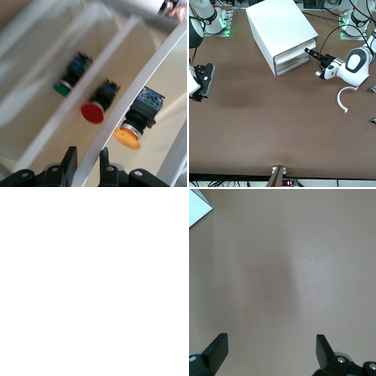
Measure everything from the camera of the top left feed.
**Question:** Measure how far the surface at (176, 19) and the green button located at (61, 89) are from each other.
**Answer:** 20.0 cm

**Question:** Which one's nearer, the surface at (143, 79) or the green button located at (61, 89)?
**Answer:** the surface at (143, 79)

**Question:** closest to cam between the surface at (104, 6) and the surface at (181, 168)?
**Answer:** the surface at (181, 168)

**Question:** Work out how far the red button located at (92, 113) is from the camera's viewpoint.
**Answer:** 25.3 cm

**Question:** what is distance of the surface at (94, 182) to the camera
**Answer:** 23.0 cm

**Question:** Figure out whether the surface at (114, 118) or the surface at (176, 19) is nearer the camera.
**Answer:** the surface at (114, 118)

